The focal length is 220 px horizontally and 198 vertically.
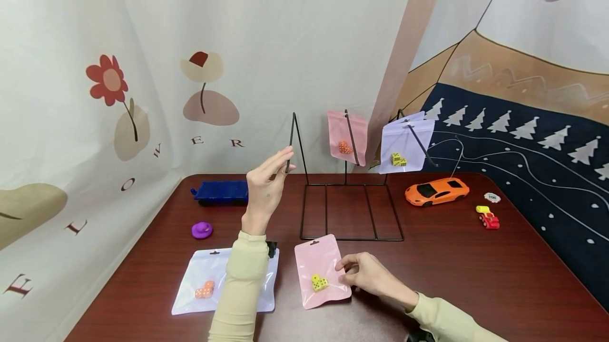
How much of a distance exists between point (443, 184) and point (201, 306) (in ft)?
2.20

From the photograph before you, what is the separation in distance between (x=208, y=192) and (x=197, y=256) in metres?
0.20

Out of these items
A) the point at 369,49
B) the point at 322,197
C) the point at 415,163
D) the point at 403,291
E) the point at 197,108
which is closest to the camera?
the point at 403,291

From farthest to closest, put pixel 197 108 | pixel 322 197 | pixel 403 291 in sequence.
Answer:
1. pixel 322 197
2. pixel 197 108
3. pixel 403 291

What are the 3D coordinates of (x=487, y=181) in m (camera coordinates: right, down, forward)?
(0.534, 0.036, 0.686)

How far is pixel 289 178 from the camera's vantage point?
0.74 meters

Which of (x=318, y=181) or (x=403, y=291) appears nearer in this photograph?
(x=403, y=291)

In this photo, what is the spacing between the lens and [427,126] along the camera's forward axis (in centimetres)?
45.9

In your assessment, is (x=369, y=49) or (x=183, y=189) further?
(x=183, y=189)

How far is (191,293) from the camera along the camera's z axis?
45.7cm

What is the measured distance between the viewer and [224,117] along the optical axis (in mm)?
595

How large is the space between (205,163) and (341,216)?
18.63 inches

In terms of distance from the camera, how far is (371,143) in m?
0.65

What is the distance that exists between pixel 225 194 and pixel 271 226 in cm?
17.0

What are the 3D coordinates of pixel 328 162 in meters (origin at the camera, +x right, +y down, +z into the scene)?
(0.049, -0.028, 0.712)

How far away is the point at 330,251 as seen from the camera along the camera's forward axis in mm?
502

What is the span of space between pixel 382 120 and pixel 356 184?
229 millimetres

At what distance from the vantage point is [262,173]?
0.36 meters

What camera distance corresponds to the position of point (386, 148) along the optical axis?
0.50 metres

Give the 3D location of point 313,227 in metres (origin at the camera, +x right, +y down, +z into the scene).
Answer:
(0.000, 0.167, 0.587)

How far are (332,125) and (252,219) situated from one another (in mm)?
300

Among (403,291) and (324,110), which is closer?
(403,291)

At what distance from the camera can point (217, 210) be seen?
64.2 centimetres
